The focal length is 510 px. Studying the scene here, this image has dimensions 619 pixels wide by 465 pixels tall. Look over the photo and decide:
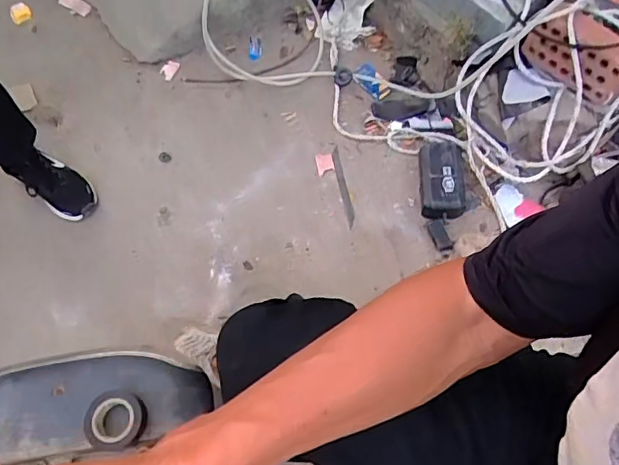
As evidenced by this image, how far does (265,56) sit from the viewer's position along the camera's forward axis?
4.507 feet

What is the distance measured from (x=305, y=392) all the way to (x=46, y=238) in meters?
1.05

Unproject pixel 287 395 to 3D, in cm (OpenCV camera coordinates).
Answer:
(-1.4, 10.8, 33.7)

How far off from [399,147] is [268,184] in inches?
13.41

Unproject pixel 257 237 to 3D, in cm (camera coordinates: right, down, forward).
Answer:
(-12.1, 1.2, 117.6)

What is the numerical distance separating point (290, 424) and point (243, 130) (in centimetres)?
102.1

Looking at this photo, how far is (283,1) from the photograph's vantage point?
1443mm

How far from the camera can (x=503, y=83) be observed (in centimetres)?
116.7

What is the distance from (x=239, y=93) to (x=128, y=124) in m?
0.28

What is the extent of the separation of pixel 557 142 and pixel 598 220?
0.92m

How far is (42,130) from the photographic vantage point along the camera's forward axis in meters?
1.22

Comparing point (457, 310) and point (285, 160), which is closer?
point (457, 310)

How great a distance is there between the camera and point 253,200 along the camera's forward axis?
1.21 meters

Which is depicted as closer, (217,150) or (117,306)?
(117,306)

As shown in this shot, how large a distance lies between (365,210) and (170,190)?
47.0 cm

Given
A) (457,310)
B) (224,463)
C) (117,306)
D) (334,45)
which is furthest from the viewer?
(334,45)

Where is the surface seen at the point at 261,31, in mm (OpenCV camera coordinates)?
(-134, -554, 1409)

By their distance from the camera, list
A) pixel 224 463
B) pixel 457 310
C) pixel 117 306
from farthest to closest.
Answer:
pixel 117 306 > pixel 457 310 > pixel 224 463

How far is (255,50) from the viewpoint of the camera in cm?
138.4

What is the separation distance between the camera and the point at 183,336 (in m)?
0.95

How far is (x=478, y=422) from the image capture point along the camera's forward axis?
0.45m

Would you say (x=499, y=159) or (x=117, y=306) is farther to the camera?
(x=499, y=159)

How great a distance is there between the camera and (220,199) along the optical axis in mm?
1247
